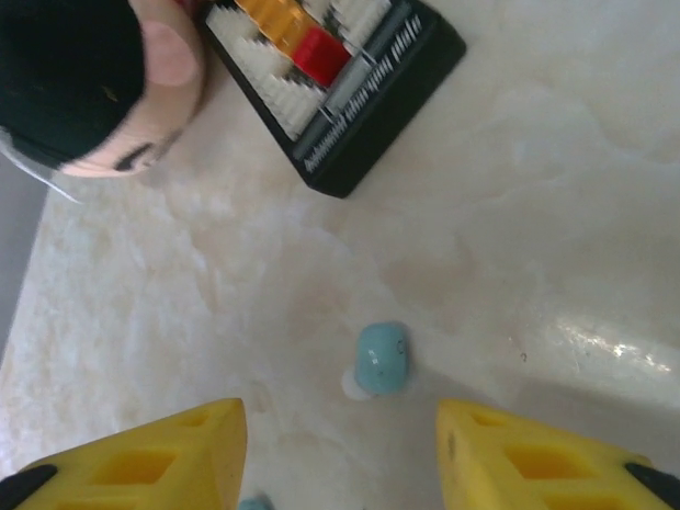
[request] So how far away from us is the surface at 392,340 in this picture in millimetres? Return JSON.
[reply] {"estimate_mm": 129}
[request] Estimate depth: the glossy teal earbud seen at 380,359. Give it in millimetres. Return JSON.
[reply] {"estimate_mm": 128}
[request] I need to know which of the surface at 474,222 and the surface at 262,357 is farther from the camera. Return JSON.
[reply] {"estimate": "surface at 262,357"}
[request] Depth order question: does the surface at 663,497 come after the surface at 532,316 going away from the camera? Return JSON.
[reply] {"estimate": false}
